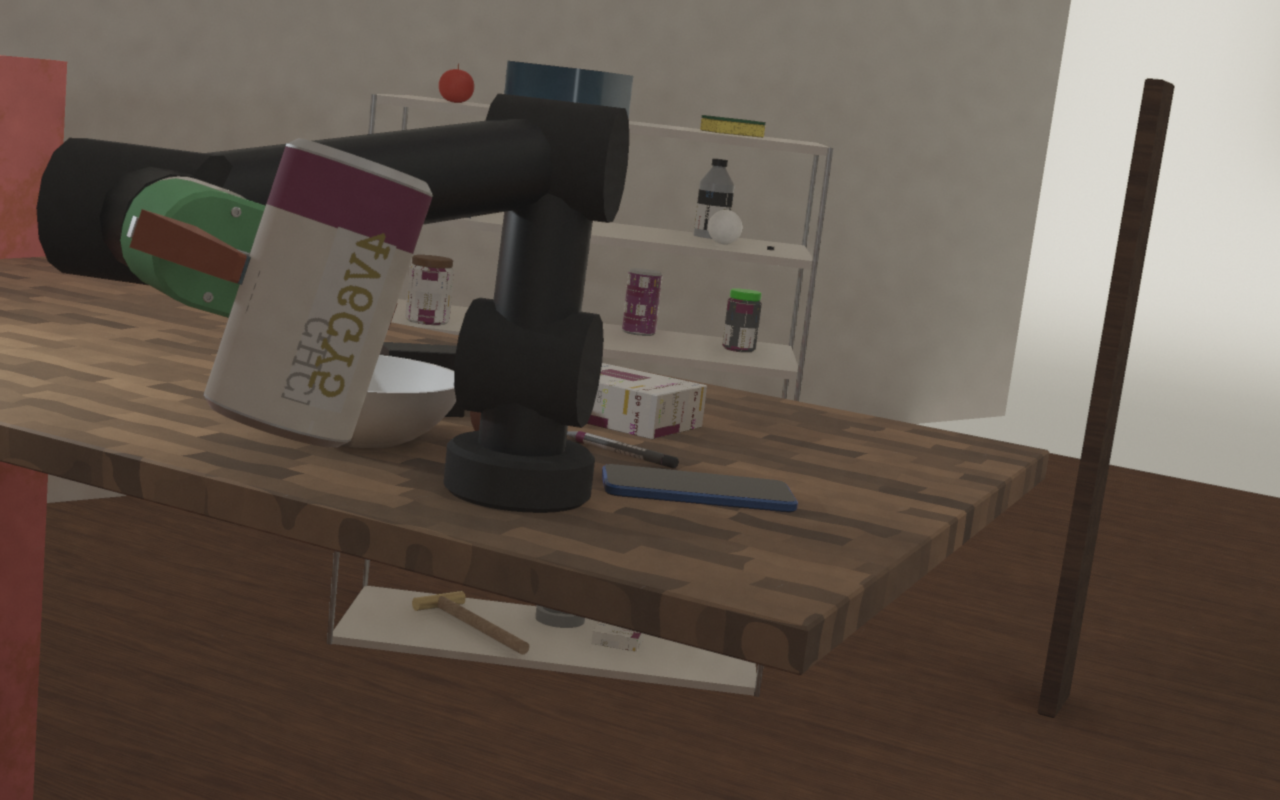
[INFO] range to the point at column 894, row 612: 359 cm
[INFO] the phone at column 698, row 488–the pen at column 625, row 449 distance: 13 cm
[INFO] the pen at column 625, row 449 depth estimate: 130 cm
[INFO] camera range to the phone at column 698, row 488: 119 cm
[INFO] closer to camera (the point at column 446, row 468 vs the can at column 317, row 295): the can at column 317, row 295
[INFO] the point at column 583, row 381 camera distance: 110 cm
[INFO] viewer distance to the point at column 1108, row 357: 292 cm
